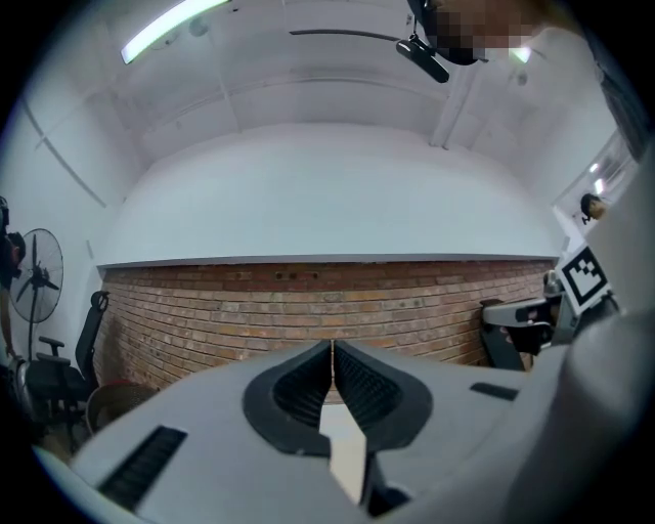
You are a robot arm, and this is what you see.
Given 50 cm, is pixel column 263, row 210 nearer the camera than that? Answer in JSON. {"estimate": false}
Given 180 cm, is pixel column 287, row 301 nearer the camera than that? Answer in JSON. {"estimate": true}
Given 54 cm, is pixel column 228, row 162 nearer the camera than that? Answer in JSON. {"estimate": false}
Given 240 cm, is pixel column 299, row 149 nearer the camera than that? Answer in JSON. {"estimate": true}
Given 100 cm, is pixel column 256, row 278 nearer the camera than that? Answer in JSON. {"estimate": true}
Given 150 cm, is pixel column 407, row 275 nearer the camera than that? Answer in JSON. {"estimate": true}
